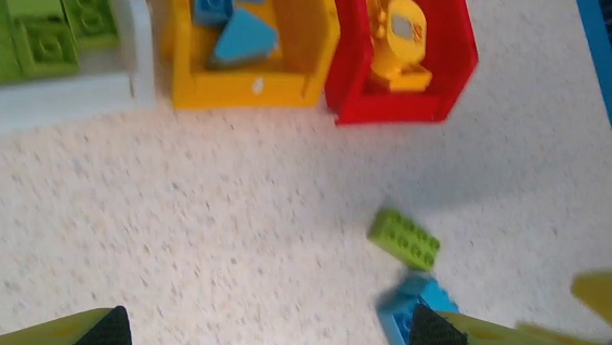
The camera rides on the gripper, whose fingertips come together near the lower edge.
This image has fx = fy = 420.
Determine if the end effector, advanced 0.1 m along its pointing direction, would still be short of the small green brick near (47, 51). yes
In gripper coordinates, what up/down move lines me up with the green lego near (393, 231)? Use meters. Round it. 0.14 down
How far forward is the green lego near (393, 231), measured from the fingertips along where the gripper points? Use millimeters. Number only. 241
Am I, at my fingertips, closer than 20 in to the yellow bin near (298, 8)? yes
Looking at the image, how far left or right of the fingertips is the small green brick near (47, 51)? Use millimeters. 154 left
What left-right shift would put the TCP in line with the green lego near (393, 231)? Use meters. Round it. 0.11 right
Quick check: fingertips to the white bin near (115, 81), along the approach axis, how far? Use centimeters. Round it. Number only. 21
